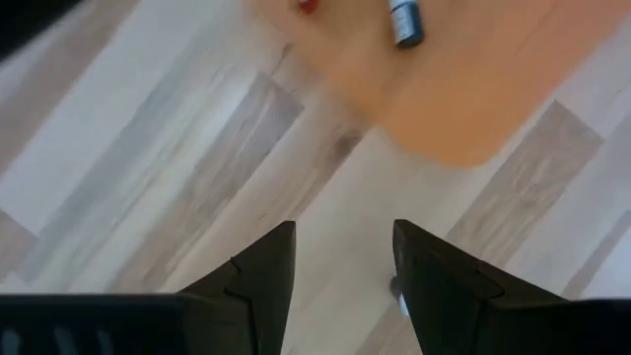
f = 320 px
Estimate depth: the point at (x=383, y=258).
It's roughly 22.2 cm from the lens.
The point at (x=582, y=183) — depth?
About 22.3 cm.
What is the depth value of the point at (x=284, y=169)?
21.9 cm from the camera.
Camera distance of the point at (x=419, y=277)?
Somewhere near 8.3 cm.
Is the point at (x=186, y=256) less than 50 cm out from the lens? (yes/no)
yes
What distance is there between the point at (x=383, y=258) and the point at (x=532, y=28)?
Straight line: 19.1 cm.
